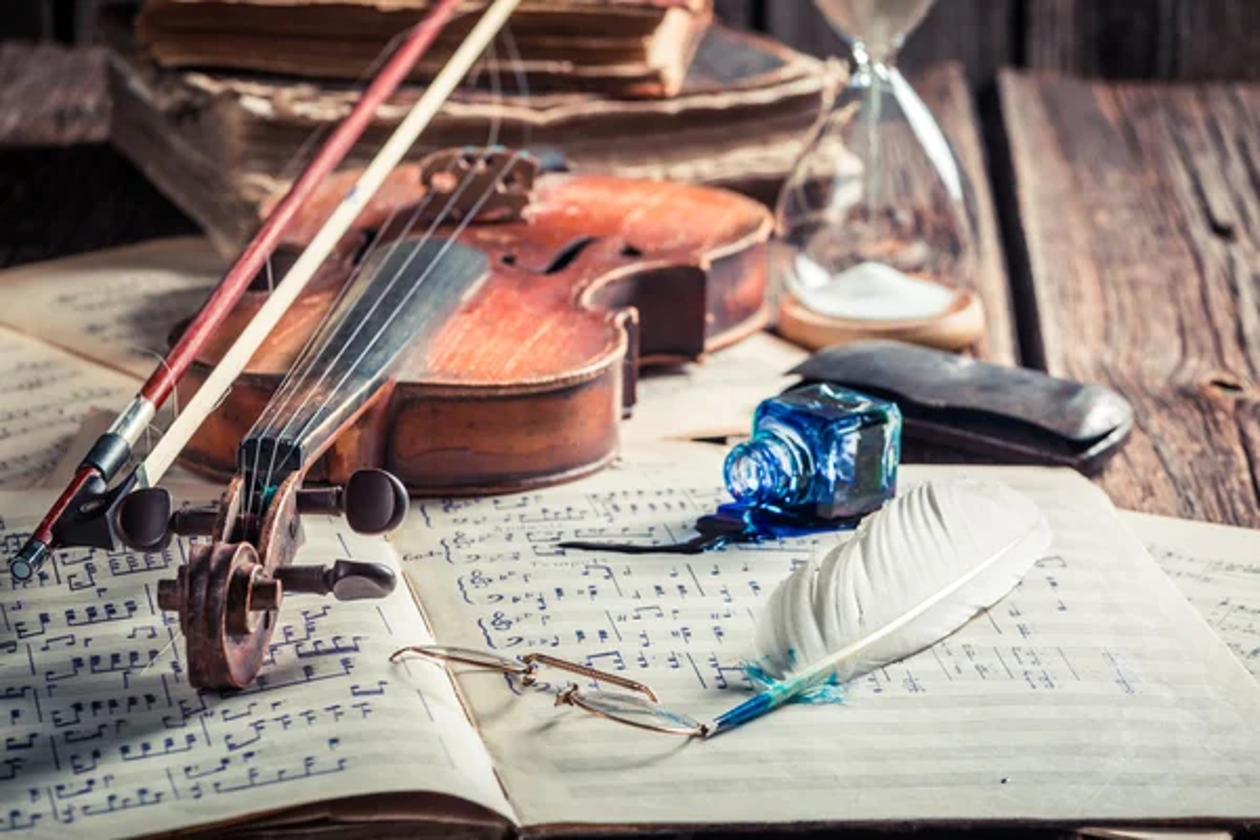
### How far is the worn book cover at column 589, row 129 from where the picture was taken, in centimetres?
approximately 139.9 cm

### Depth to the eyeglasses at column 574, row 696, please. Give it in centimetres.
approximately 95.6 cm

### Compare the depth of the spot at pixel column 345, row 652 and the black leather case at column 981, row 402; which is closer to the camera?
the spot at pixel column 345, row 652

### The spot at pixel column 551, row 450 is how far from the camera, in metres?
approximately 1.103 m

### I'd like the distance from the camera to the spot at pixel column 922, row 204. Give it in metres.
approximately 1.459 m

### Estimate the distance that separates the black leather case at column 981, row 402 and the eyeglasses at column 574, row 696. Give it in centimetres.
approximately 27.7 cm

